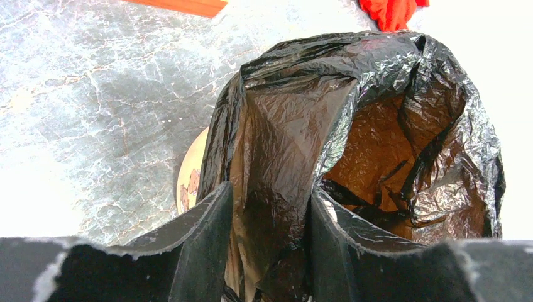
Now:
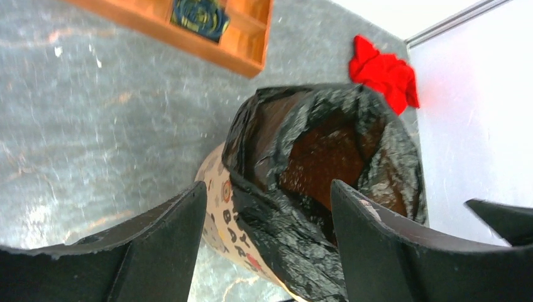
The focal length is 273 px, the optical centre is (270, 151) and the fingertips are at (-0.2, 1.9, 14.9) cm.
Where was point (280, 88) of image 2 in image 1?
[280, 56]
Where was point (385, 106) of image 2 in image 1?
[462, 70]
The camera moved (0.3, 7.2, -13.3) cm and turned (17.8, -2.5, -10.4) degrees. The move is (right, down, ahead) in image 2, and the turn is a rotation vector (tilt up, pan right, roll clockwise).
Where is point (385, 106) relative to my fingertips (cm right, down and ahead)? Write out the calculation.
Match in image 1: (462, 70)
Lens distortion: small
Corrected for the turn = (462, 70) rotated by (-17.8, 2.5, 10.4) degrees = (480, 192)
Parallax in x = 480 - 385 = 95 px
Pixels from centre = 480 - 270 = 210 px
Depth = (focal length · move right - pixels from centre · move ahead) / parallax = (273 · 0.3 - 210 · (-13.3)) / 95 = (81.9 - (-2793)) / 95 = 2874.9 / 95 = 30.3 cm
Right of the camera = (x - centre x) · depth / focal length = (385 - 270) · 30.3 / 273 = 12.8 cm
Down from the camera = (y - centre y) · depth / focal length = (106 - 151) · 30.3 / 273 = -5.0 cm
Offset = (right, down, depth) - fingertips = (12.8, -5.0, 30.3) - (-0.2, 1.9, 14.9) = (13.0, -6.9, 15.4) cm
Is that point where the fingertips would close? no
